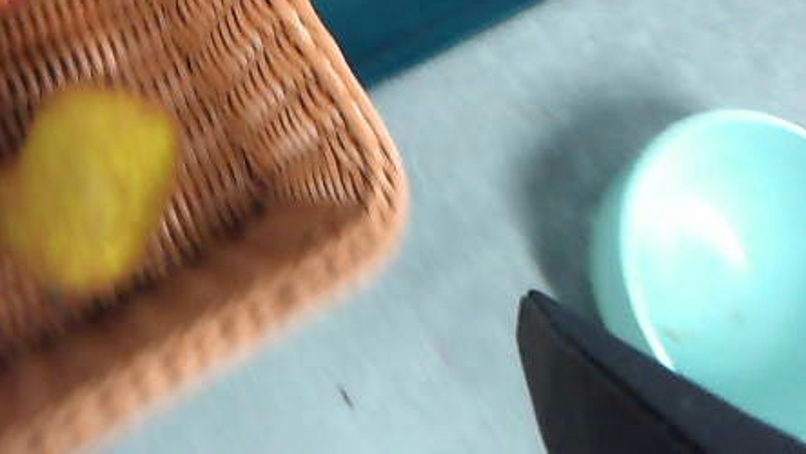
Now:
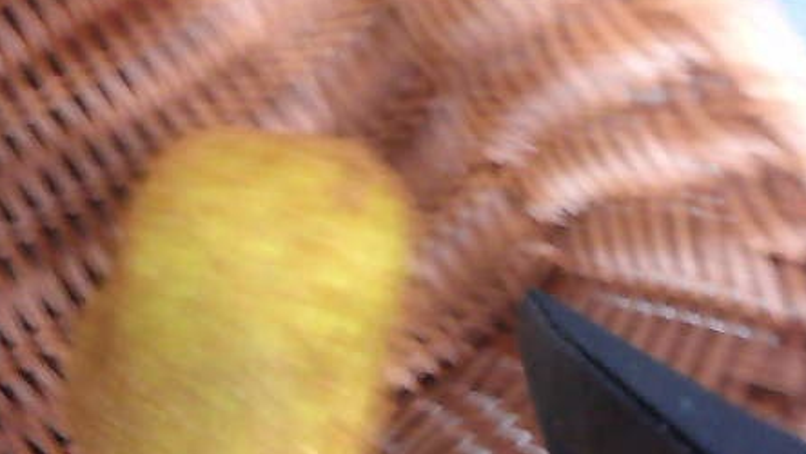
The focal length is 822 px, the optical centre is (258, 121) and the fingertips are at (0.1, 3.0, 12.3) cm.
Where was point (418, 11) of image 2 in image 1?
[206, 57]
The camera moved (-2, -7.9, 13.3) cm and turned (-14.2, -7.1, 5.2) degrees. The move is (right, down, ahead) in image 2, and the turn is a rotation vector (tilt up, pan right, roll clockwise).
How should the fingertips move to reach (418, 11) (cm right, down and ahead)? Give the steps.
Same point in image 1: (206, 57)
Lens distortion: small
With the camera's turn undone = (206, 57) rotated by (14.2, 7.1, -5.2) degrees = (293, -156)
Disparity in y = -156 - 11 = -167 px
Pixels from centre = -156 - 121 = -277 px
Depth = (focal length * move down - pixels from centre * move ahead) / disparity = (822 * (-7.9) - (-277) * 13.3) / (-167) = (-6493.8 - (-3684.1)) / (-167) = -2809.7 / (-167) = 16.8 cm
Right of the camera = (x - centre x) * depth / focal length = (418 - 258) * 16.8 / 822 = 3.3 cm
Down from the camera = (y - centre y) * depth / focal length = (11 - 121) * 16.8 / 822 = -2.2 cm
From the fingertips = (right, down, depth) - fingertips = (3.3, -2.2, 16.8) - (0.1, 3.0, 12.3) = (3.2, -5.2, 4.5) cm
If I closed now, would that point be between the fingertips? no
